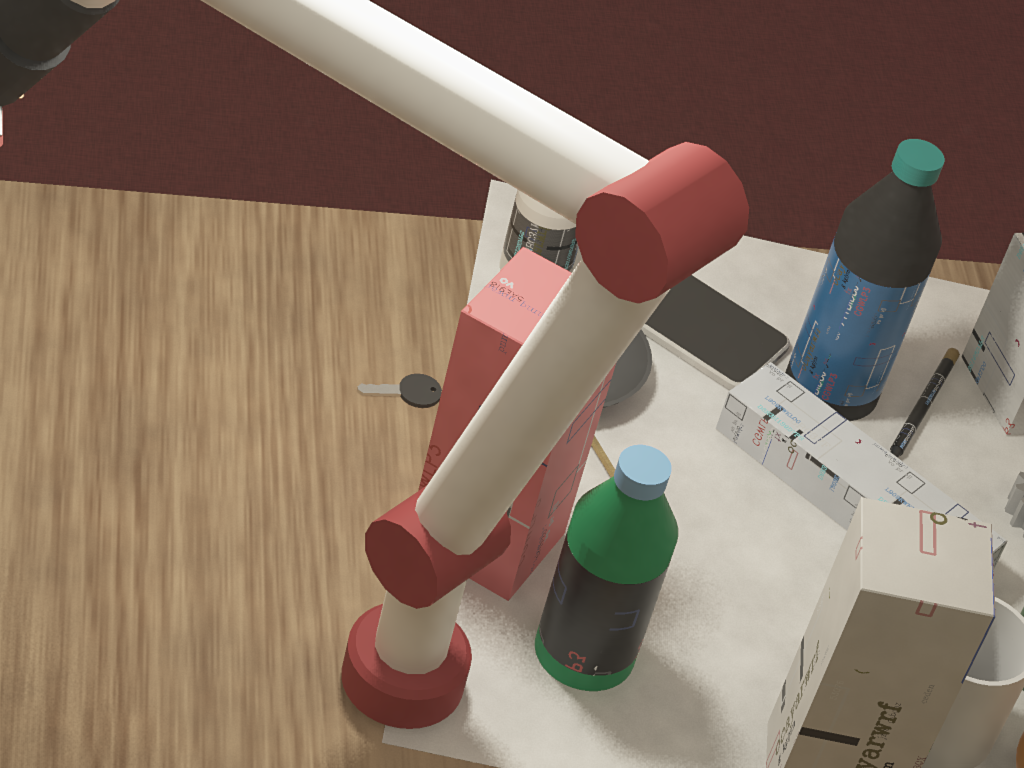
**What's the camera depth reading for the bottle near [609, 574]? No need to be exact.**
I'd say 1.5m.

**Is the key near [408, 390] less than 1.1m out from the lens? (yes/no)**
no

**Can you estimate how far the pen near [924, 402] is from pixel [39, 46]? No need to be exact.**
About 0.6m, straight-line.

